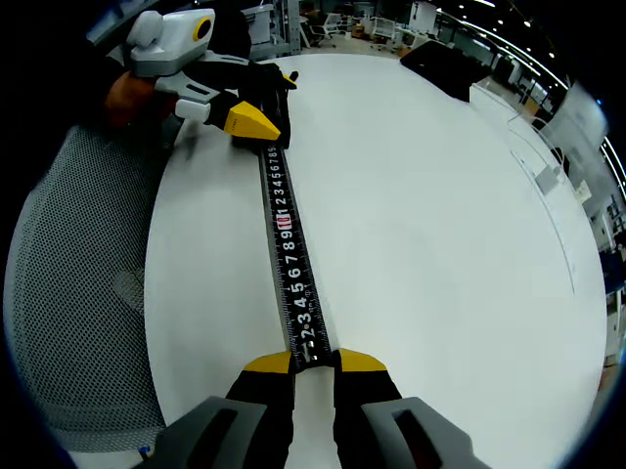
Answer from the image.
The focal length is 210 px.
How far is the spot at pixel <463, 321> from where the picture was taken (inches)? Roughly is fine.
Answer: 5 in
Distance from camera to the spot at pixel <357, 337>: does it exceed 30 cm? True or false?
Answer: false
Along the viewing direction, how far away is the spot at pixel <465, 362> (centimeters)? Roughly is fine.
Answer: 11 cm
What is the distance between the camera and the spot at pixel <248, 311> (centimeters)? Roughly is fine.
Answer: 13 cm
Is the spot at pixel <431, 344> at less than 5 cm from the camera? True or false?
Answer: false
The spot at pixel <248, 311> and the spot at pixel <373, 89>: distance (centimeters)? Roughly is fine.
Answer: 36 cm
